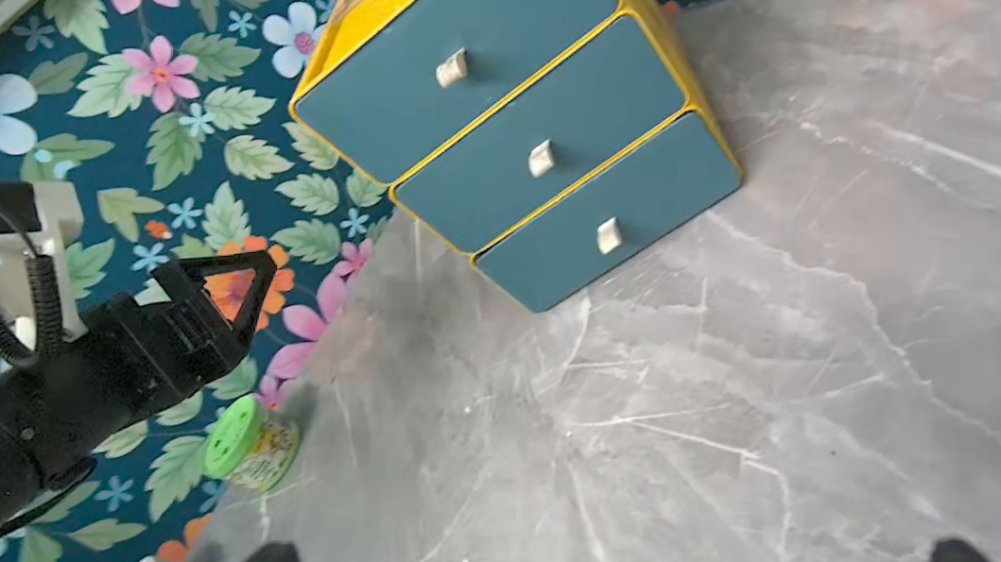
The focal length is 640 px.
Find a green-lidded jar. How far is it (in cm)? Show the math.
Pixel: (254, 444)
Opposite edges: (214, 425), (287, 473)
Size in the image = √((287 − 214)² + (473 − 425)²) = 87 px
Actual size ≈ 8.2 cm
Depth = focal length × actual size ÷ size in the image = 640 × 8.2 ÷ 87 = 60.3 cm
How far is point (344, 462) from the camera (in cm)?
53.4
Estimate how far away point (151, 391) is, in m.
0.351
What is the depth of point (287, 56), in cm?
75.2
